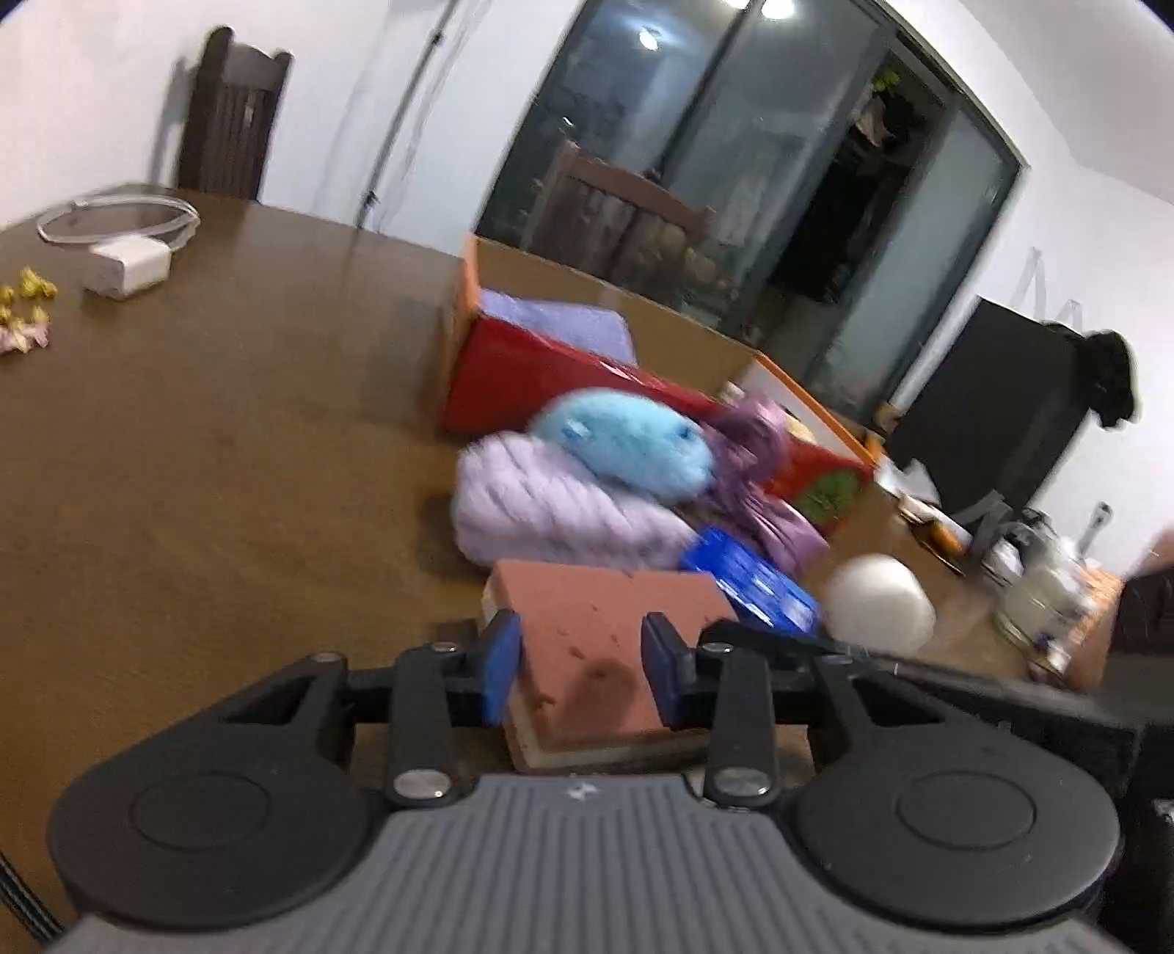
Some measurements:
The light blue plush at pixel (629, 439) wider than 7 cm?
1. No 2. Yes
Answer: 1.
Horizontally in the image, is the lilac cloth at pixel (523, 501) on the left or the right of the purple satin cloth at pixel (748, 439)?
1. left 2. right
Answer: 1.
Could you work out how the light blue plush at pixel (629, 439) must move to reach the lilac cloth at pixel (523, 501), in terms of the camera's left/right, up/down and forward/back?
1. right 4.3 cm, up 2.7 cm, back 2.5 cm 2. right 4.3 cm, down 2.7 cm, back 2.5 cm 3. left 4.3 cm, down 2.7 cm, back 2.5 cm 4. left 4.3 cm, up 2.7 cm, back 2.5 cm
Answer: 3.
